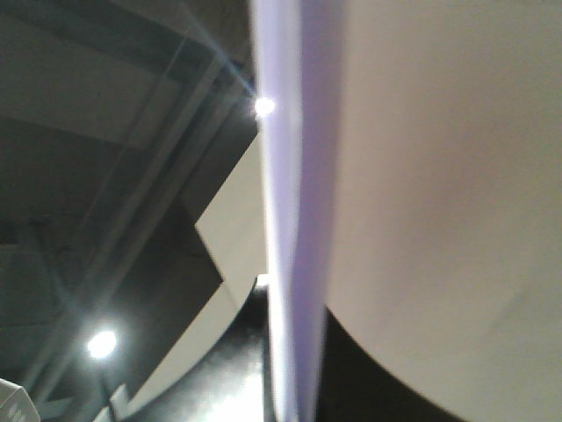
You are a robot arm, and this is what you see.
The spot at pixel (228, 350) has a depth from the camera of 8.0 cm.
As the crow flies, the spot at pixel (244, 205) to the spot at pixel (435, 313) is 47.7 cm.
The camera is separated from the spot at pixel (166, 111) by 282.1 cm.
By my estimate, the spot at pixel (435, 313) is 60.9 cm from the camera.
Seen from the camera, the spot at pixel (248, 379) lies at a depth of 7.0 cm.
The depth of the spot at pixel (244, 205) is 95.6 cm.
Comparing how far the spot at pixel (222, 353) and the spot at pixel (272, 126) are from the camera, the nearer is the spot at pixel (222, 353).
